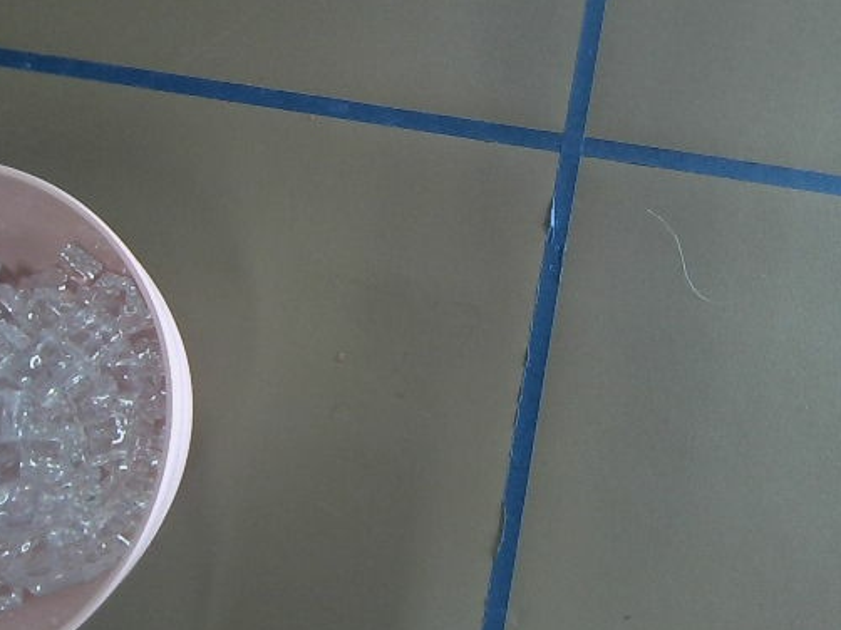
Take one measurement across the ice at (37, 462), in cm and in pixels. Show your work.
Physical span ≈ 14.3 cm
Edge pixels: (37, 272), (37, 593)
Span in pixels = 593 - 272 = 321 px
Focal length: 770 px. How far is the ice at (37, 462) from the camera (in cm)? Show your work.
Distance = focal length * physical span / span in pixels = 770 * 14.3 / 321 = 34.3 cm
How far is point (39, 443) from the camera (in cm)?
33.7
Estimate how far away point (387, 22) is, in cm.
40.6
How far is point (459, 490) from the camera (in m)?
0.371
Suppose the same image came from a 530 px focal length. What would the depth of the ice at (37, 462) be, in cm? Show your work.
Distance = focal length * physical span / span in pixels = 530 * 14.3 / 321 = 23.6 cm
